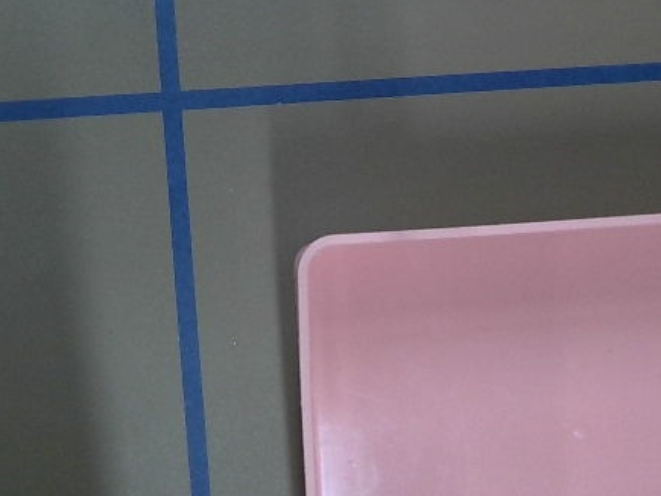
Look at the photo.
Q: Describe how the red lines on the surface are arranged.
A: The lines are blue, not red; they cross each other.
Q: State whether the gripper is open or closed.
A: The gripper isn't visible in this photo, so I can't tell.
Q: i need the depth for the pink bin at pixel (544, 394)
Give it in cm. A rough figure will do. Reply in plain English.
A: Roughly 40 centimeters.
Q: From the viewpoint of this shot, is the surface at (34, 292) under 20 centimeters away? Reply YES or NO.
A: NO.
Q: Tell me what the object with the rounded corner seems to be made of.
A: It seems to be made of smooth plastic.
